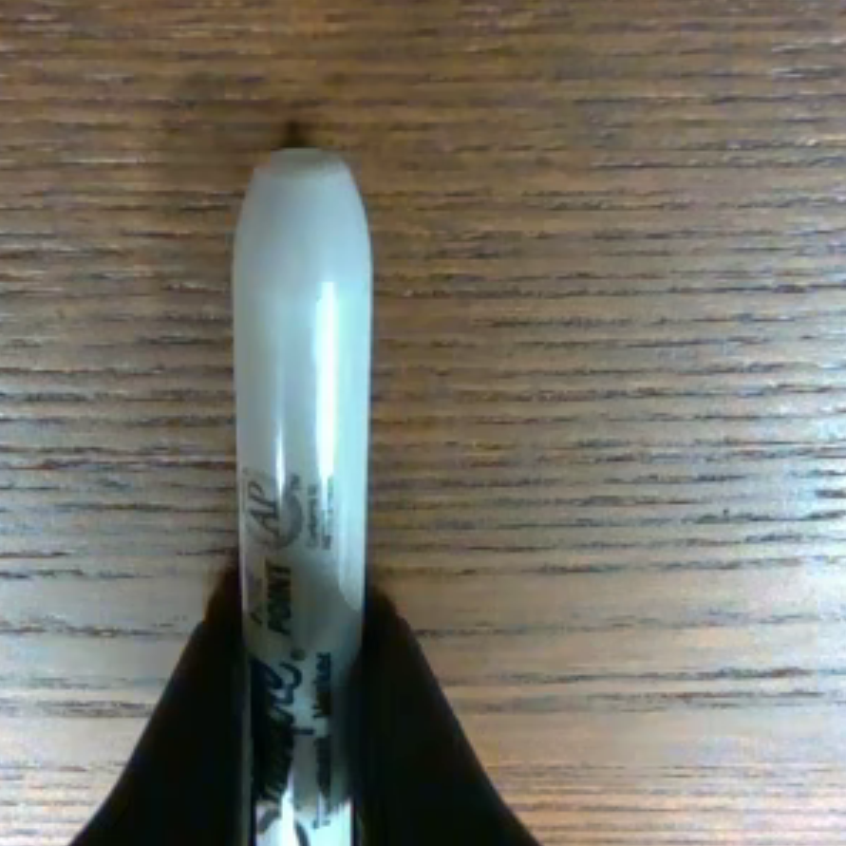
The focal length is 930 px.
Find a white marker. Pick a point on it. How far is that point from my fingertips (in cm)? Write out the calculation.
Where the fingertips would meet: pixel (311, 668), depth: about 9.5 cm
White marker: pixel (300, 243), depth: about 7.1 cm
Ahead = object depth - fingertip depth = 7.1 - 9.5 = -2.4 cm
Right of the fingertips: about -0.1 cm
Down from the fingertips: about -4.1 cm
Distance = sqrt(ahead^2 + right^2 + down^2) = sqrt((-2.4)^2 + (-0.1)^2 + (-4.1)^2) = 4.8 cm
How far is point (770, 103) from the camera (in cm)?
7.4
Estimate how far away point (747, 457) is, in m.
0.088
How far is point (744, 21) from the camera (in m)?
0.071
